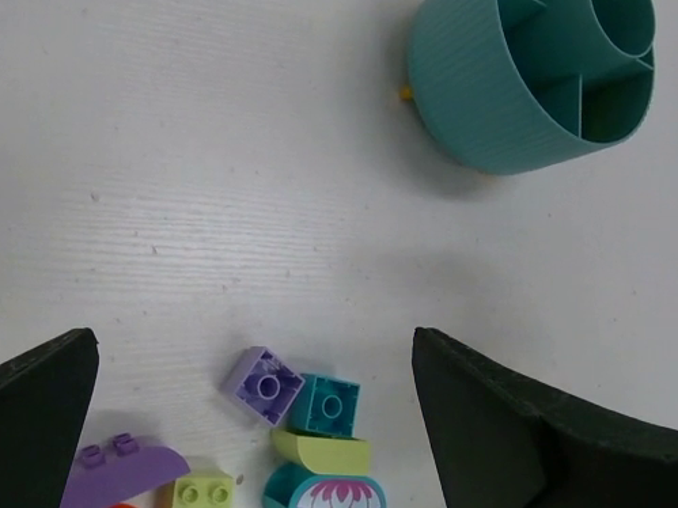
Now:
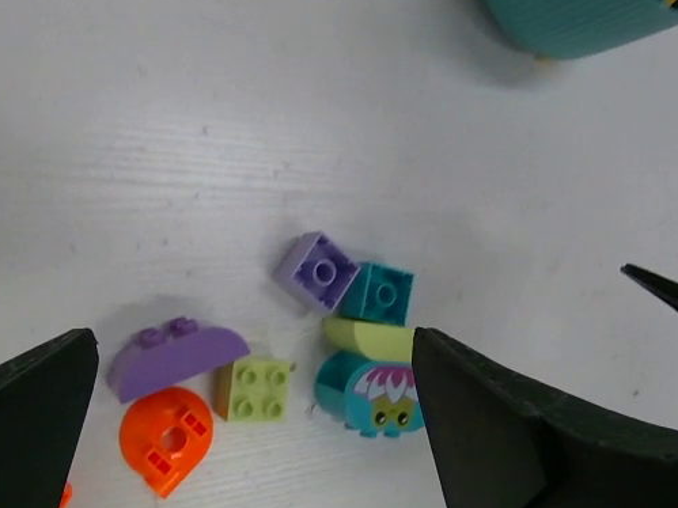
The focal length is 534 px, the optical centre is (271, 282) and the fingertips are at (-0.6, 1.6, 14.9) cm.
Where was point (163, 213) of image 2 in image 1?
[111, 332]
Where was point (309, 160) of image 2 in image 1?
[257, 275]
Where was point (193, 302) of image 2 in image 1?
[139, 417]
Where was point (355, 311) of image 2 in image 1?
[300, 425]
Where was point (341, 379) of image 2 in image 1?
[287, 493]
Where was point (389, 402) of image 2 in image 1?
out of view
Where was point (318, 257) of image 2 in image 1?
[262, 372]
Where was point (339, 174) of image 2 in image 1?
[286, 287]
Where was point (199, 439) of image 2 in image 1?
out of view
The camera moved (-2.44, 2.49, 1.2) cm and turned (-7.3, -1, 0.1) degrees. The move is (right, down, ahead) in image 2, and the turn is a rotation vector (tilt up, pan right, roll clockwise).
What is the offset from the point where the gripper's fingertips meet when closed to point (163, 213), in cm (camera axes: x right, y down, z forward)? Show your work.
In image 1: (111, 332)
Lens distortion: small
With the camera's turn undone = (111, 332) rotated by (7.3, 1, -0.1) degrees = (122, 264)
Shift in y = 264 − 213 = 51 px
Pixels from centre = 264 − 282 = -18 px
Depth = (focal length × move down − pixels from centre × move ahead) ÷ shift = (534 × 2.49 − (-18) × 1.2) ÷ 51 = (1329.66 − (-21.6)) ÷ 51 = 1351.26 ÷ 51 = 26.5 cm
Right of the camera = (x − centre x) × depth ÷ focal length = (163 − 271) × 26.5 ÷ 534 = -5.4 cm
Down from the camera = (y − centre y) × depth ÷ focal length = (213 − 282) × 26.5 ÷ 534 = -3.4 cm
From the fingertips = (right, down, depth) − fingertips = (-5.4, -3.4, 26.5) − (-0.6, 1.6, 14.9) = (-4.8, -5.0, 11.6) cm
Between the fingers? no
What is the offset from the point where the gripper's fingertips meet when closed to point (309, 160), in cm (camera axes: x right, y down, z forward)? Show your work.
In image 1: (257, 275)
Lens distortion: small
With the camera's turn undone = (257, 275) rotated by (7.3, 1, -0.1) degrees = (266, 206)
Shift in y = 206 − 160 = 46 px
Pixels from centre = 206 − 282 = -76 px
Depth = (focal length × move down − pixels from centre × move ahead) ÷ shift = (534 × 2.49 − (-76) × 1.2) ÷ 46 = (1329.66 − (-91.2)) ÷ 46 = 1420.86 ÷ 46 = 30.9 cm
Right of the camera = (x − centre x) × depth ÷ focal length = (309 − 271) × 30.9 ÷ 534 = 2.2 cm
Down from the camera = (y − centre y) × depth ÷ focal length = (160 − 282) × 30.9 ÷ 534 = -7.1 cm
From the fingertips = (right, down, depth) − fingertips = (2.2, -7.1, 30.9) − (-0.6, 1.6, 14.9) = (2.8, -8.7, 16.0) cm
Between the fingers? no
